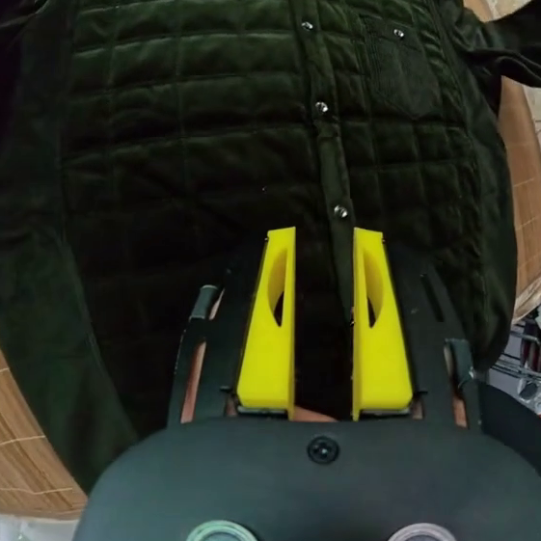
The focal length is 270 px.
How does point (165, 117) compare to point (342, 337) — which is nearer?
point (165, 117)

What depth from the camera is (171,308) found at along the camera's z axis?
0.568ft

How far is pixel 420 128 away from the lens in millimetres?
199

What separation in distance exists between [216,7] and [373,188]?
0.19 meters

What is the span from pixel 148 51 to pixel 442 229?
0.29m

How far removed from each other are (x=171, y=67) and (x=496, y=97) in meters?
0.39

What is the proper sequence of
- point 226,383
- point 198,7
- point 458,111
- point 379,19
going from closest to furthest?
point 226,383, point 198,7, point 379,19, point 458,111

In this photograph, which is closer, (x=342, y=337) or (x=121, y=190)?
(x=121, y=190)

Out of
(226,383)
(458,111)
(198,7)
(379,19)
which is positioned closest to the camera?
(226,383)

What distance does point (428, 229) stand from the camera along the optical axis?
0.703 ft

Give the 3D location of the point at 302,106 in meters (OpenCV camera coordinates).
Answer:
(0.019, -0.115, 0.169)

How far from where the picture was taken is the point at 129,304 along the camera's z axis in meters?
0.17

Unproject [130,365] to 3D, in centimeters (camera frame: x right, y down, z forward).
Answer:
(-9.6, 6.5, 17.1)

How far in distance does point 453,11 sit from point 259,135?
333mm

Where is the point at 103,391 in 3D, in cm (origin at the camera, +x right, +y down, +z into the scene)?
(-11.9, 8.5, 16.6)

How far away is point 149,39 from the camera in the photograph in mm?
139

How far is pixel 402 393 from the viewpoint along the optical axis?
6.2cm

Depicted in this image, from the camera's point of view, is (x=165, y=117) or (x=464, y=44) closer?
(x=165, y=117)

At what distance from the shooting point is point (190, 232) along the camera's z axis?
0.17 metres

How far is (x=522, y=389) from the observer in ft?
1.48

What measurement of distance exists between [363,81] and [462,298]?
23.7 cm

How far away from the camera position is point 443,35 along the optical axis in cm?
19.1

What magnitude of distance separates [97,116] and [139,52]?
53 millimetres
